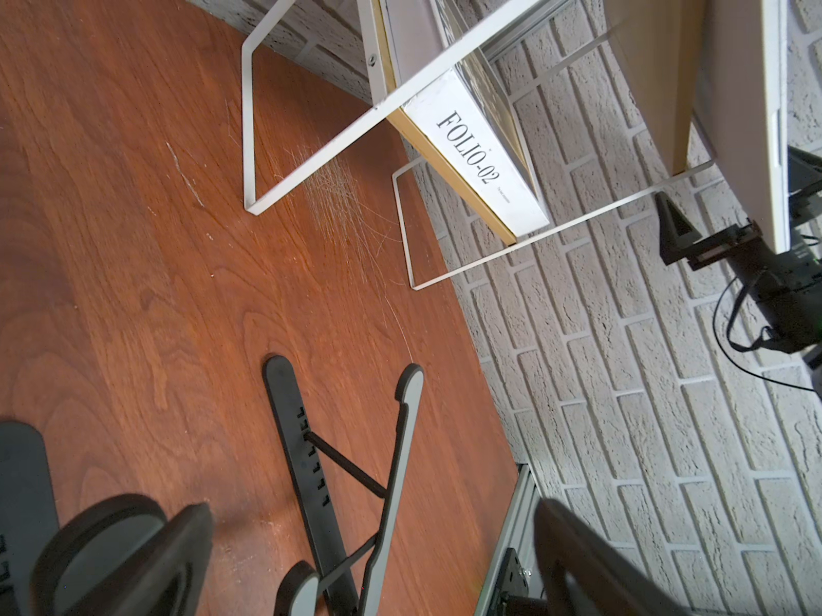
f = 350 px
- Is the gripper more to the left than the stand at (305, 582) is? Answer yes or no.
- no
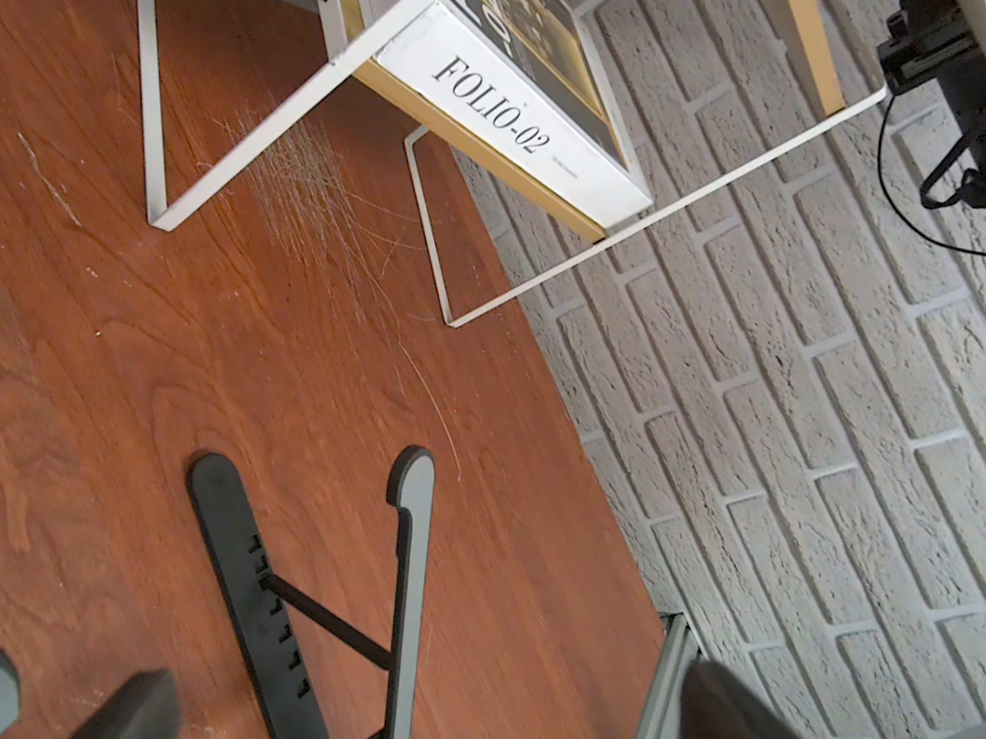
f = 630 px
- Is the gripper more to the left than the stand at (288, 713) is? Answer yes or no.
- no
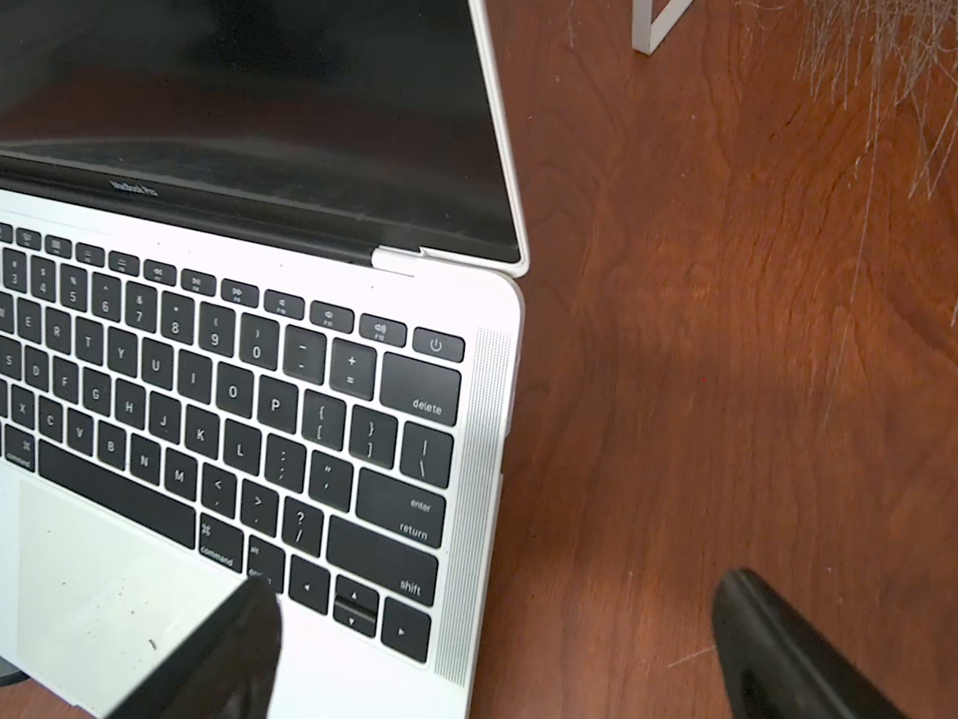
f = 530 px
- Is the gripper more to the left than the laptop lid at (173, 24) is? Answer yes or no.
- no
